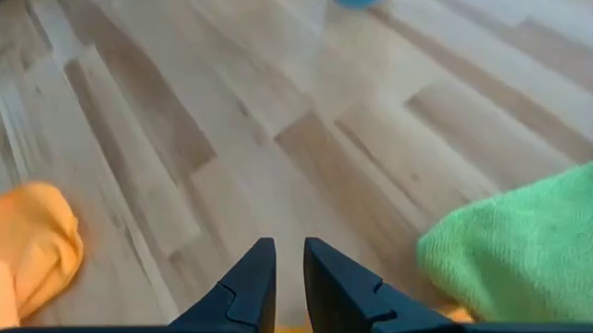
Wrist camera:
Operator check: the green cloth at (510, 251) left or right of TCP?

Right.

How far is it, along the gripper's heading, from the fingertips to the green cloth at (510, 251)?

~71 millimeters.

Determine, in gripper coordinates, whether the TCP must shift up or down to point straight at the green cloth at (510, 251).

Down.

